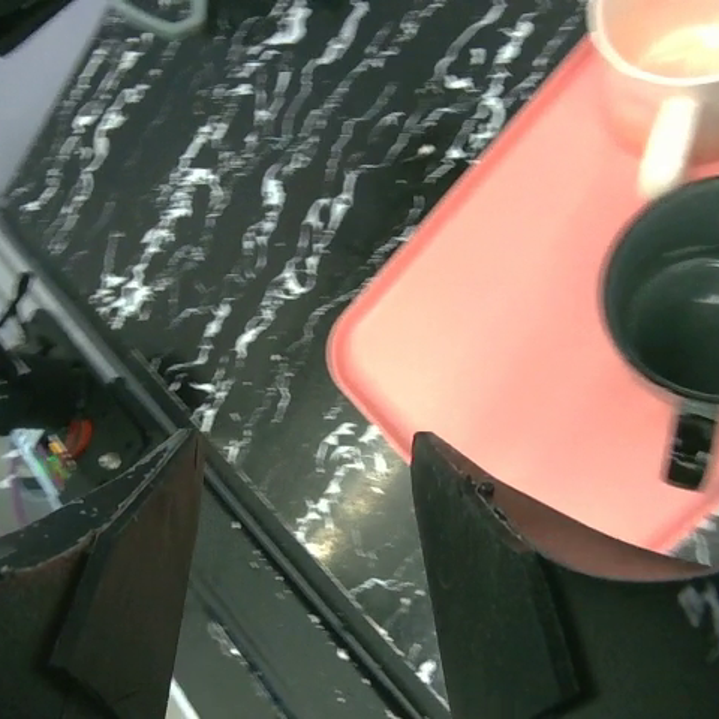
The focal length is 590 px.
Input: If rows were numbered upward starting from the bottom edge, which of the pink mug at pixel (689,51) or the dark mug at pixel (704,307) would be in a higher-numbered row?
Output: the pink mug
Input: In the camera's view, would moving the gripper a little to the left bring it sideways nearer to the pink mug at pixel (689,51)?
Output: no
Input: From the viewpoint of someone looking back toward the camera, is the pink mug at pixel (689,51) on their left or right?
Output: left
